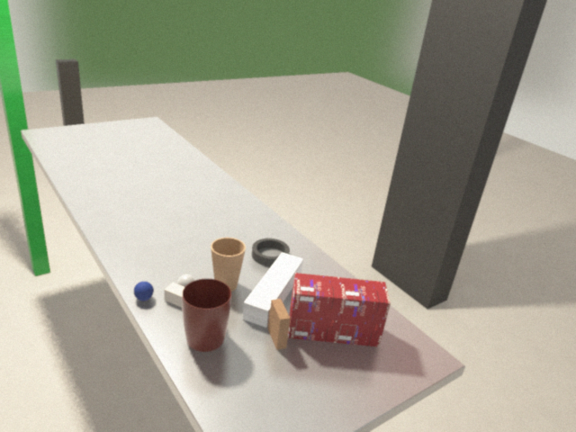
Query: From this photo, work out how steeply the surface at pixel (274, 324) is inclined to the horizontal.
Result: Approx. 90°.
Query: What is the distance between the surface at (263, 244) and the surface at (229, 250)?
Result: Approx. 171 mm.
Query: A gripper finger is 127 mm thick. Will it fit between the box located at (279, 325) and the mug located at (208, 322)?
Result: No.
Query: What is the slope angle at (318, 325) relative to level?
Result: Approx. 90°.
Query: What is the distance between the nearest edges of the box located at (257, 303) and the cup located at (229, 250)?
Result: Approx. 53 mm.
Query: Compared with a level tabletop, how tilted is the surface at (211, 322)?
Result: Approx. 88°.
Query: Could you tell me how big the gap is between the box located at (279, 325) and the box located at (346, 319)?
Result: Approx. 13 mm.
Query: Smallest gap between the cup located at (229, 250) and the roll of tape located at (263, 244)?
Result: Approx. 93 mm.
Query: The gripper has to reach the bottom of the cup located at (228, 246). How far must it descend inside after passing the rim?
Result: Approx. 104 mm.
